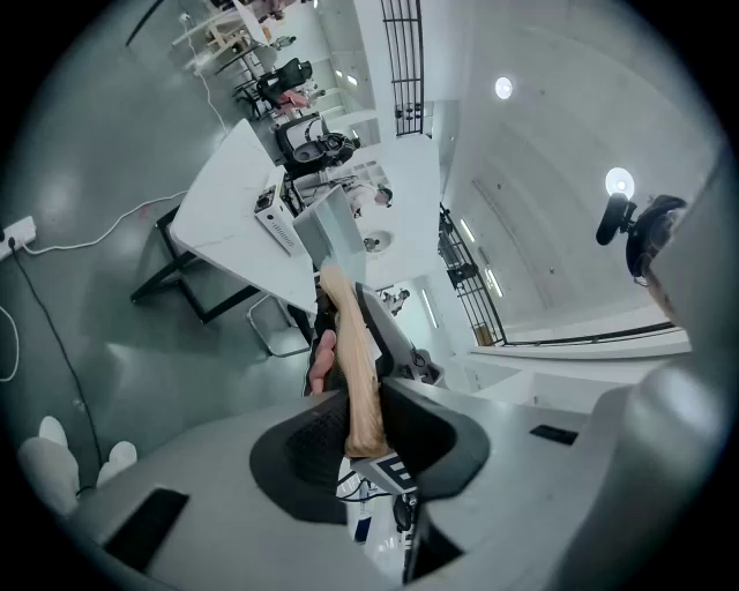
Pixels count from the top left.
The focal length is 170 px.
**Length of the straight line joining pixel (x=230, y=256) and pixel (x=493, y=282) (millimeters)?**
Estimated: 6533 mm.

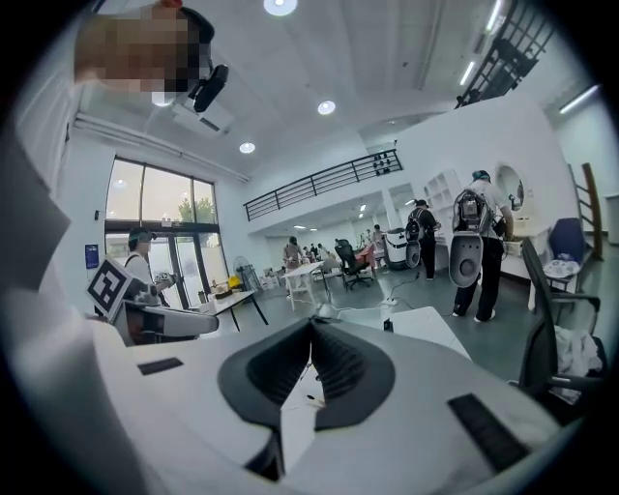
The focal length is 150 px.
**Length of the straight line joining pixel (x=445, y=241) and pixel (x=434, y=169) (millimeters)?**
Estimated: 1409 mm.

